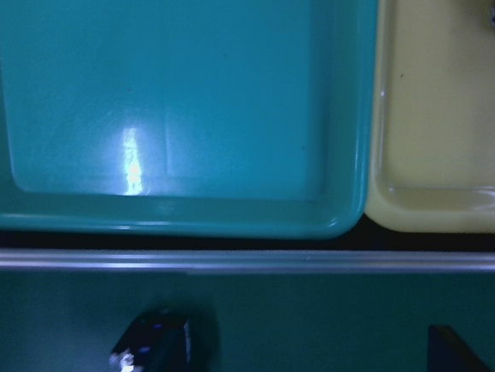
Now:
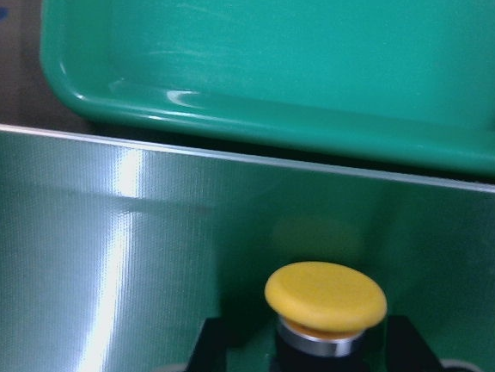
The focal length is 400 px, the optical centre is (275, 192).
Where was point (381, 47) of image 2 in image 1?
[211, 149]
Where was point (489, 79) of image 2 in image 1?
[294, 163]
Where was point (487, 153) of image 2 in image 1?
[286, 225]
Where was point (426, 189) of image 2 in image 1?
[216, 272]
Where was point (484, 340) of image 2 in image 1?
[276, 364]
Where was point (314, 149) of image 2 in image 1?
[163, 235]
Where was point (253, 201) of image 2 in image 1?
[103, 292]
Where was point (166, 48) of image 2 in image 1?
[53, 166]
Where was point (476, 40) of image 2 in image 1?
[280, 136]
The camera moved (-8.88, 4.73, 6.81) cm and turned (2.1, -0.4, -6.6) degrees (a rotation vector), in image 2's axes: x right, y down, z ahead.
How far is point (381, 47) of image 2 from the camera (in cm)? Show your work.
Match in image 1: (211, 149)
Lens distortion: small
With the camera's turn undone = (211, 149) rotated by (-2.1, 0.4, 6.6) degrees = (219, 157)
Shift in x = 219 - 381 = -162 px
Pixels from centre = 219 - 275 = -56 px
Depth = (focal length * move right - pixels from centre * move ahead) / shift = (400 * (-8.88) - (-56) * 6.81) / (-162) = (-3552 - (-381.36)) / (-162) = -3170.64 / (-162) = 19.6 cm
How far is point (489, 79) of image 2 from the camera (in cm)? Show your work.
Match in image 1: (294, 163)
Lens distortion: small
With the camera's turn undone = (294, 163) rotated by (-2.1, 0.4, 6.6) degrees = (299, 180)
Shift in x = 299 - 489 = -190 px
Pixels from centre = 299 - 275 = 24 px
Depth = (focal length * move right - pixels from centre * move ahead) / shift = (400 * (-8.88) - 24 * 6.81) / (-190) = (-3552 - 163.44) / (-190) = -3715.44 / (-190) = 19.6 cm
